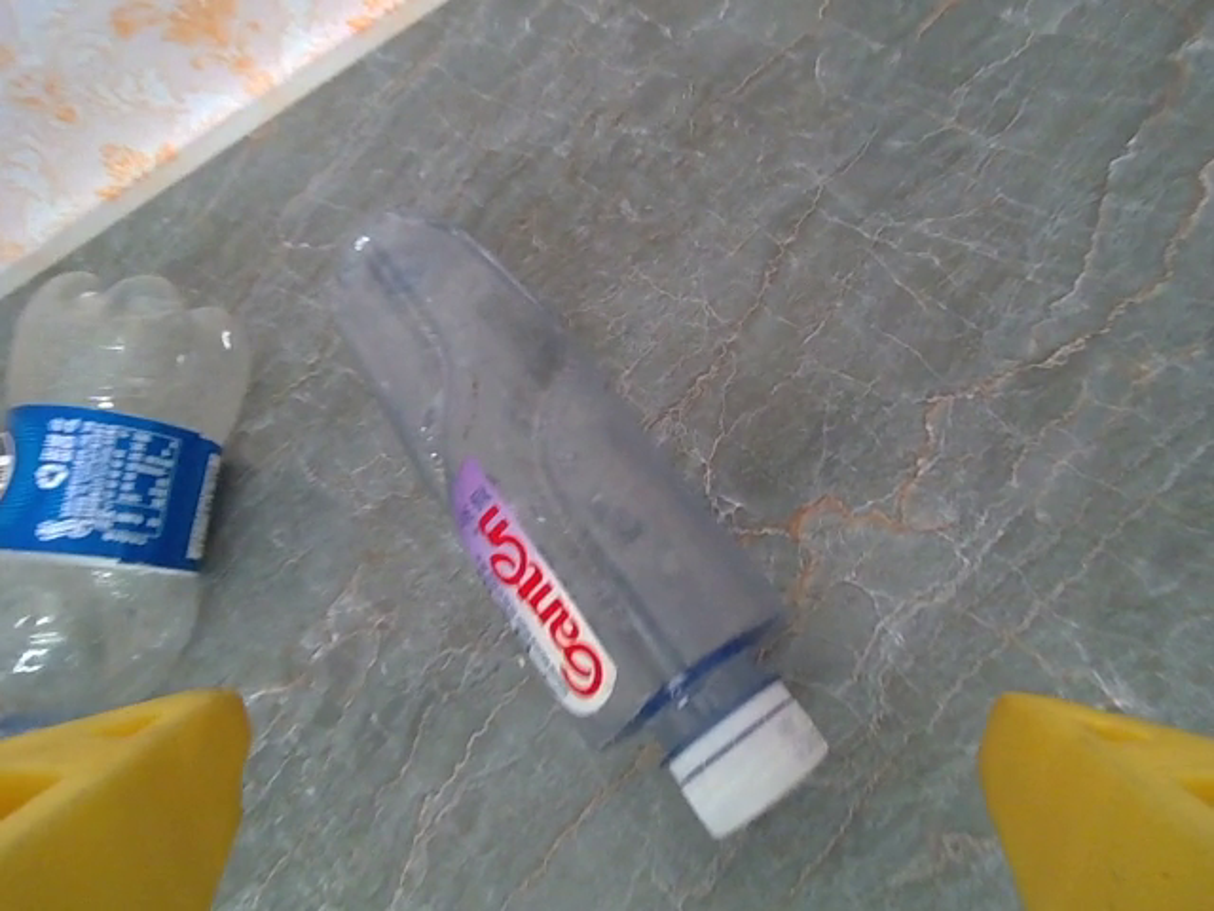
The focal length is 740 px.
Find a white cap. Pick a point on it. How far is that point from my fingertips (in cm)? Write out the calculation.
Where the fingertips would meet: pixel (617, 728), depth ≈ 9.3 cm
White cap: pixel (750, 760), depth ≈ 15.0 cm
Ahead = object depth - fingertip depth = 15.0 - 9.3 = 5.7 cm
Right of the fingertips ≈ 2.7 cm
Down from the fingertips ≈ 2.8 cm
Straight-line distance = √(ahead² + right² + down²) = √(5.7² + 2.7² + 2.8²) = 6.9 cm
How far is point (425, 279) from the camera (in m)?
0.199
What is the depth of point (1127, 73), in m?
0.218
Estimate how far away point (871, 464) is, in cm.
20.2
